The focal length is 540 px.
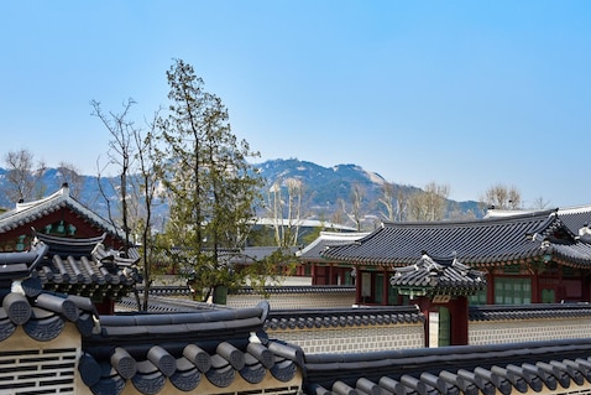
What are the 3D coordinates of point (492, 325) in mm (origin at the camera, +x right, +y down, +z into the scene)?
(5902, 3811, 15973)

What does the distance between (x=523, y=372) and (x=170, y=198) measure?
13.0 m

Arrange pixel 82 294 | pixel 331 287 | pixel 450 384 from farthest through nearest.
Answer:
pixel 331 287 → pixel 82 294 → pixel 450 384

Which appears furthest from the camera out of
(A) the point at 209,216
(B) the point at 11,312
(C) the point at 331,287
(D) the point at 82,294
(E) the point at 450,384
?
(C) the point at 331,287

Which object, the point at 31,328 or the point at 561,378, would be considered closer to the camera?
the point at 31,328

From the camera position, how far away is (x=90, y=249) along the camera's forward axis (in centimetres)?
1089

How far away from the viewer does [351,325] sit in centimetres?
1438

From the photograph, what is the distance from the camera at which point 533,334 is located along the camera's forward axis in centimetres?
1696

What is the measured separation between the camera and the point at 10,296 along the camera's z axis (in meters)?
3.11

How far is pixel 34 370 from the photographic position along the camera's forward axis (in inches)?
126

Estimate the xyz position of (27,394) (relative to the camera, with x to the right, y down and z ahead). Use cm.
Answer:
(-154, 113, 320)

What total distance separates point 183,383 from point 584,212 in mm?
38474

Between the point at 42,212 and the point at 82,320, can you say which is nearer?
the point at 82,320

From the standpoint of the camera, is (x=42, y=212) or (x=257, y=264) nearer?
(x=257, y=264)

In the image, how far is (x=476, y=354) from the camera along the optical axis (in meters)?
5.29

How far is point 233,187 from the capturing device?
52.2ft

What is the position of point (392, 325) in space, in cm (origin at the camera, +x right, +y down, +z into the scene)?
(270, 353, 1491)

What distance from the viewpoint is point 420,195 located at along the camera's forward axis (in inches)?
2250

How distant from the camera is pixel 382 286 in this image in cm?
2601

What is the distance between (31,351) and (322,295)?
25721 mm

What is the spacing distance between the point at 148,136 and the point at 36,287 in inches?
487

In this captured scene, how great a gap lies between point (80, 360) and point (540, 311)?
16.9 metres

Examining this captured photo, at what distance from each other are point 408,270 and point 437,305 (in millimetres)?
1288
